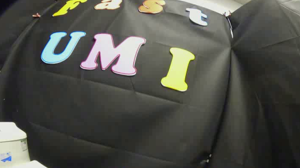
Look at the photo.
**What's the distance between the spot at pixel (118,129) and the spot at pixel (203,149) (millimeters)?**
521

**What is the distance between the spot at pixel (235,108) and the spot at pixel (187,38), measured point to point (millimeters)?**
643

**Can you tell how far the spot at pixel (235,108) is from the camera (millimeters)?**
714

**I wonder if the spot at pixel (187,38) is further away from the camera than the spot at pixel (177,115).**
yes

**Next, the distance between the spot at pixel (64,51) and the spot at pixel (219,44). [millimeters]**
1139

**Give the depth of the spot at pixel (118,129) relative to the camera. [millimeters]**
695

